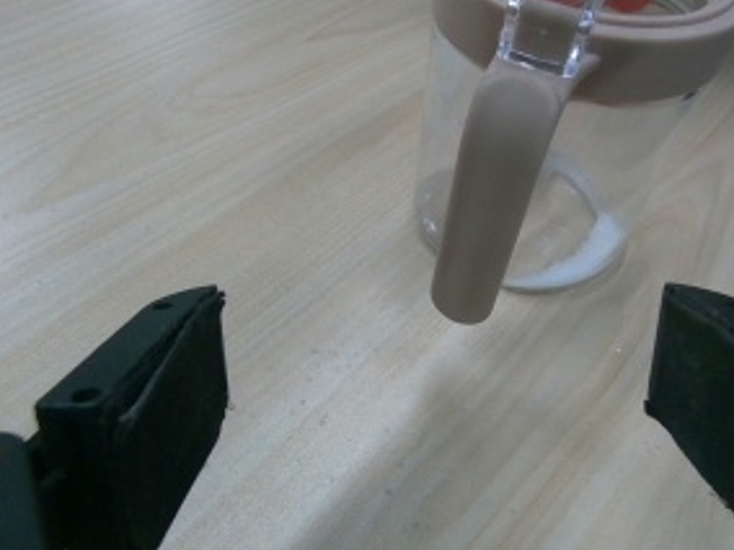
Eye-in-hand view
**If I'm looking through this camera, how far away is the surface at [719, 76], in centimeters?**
28.8 cm.

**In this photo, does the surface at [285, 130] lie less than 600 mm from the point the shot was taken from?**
Yes.

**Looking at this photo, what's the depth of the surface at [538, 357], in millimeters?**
169 mm.

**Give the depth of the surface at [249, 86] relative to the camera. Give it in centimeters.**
26.1 cm.

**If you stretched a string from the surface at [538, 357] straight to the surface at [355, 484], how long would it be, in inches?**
2.7 in.

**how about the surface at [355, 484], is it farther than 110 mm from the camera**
Yes.

